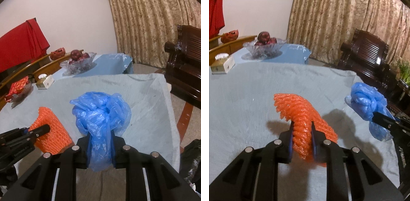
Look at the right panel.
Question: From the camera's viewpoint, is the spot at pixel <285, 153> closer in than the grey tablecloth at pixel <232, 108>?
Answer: yes

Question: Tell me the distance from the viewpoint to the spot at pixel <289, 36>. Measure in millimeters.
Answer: Maybe 1971 mm.

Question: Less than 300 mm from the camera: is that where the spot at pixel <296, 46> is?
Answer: no

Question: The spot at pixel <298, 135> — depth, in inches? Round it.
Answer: Estimated at 3 in.

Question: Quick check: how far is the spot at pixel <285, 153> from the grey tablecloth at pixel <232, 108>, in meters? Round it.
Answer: Just about 0.21 m.

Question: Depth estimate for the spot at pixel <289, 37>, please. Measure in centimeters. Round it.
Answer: That's 200 cm.

